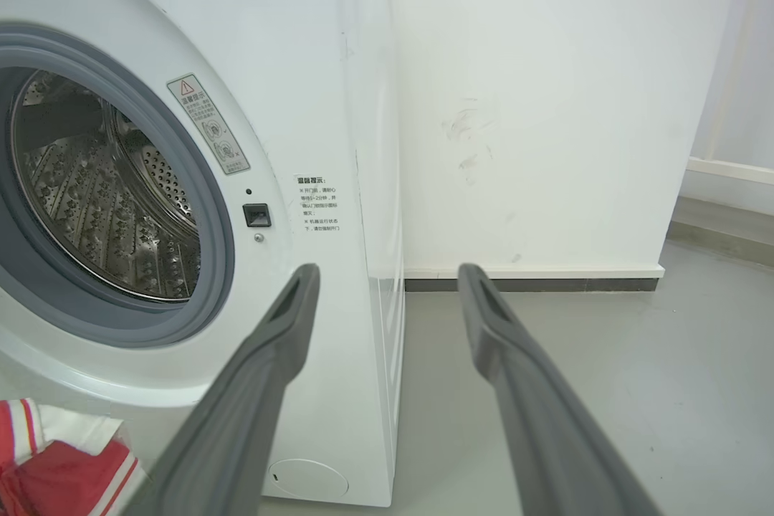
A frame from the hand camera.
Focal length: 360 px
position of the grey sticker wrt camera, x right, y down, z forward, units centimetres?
-15.3, -12.9, 27.2
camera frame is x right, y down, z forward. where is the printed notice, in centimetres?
-5.1, -3.6, 28.9
